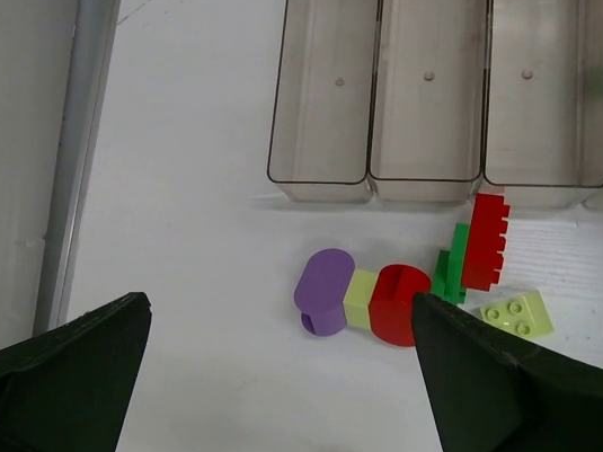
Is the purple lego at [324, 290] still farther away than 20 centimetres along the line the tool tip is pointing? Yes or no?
no

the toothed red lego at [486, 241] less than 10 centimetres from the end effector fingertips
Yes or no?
no

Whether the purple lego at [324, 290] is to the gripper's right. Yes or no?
yes

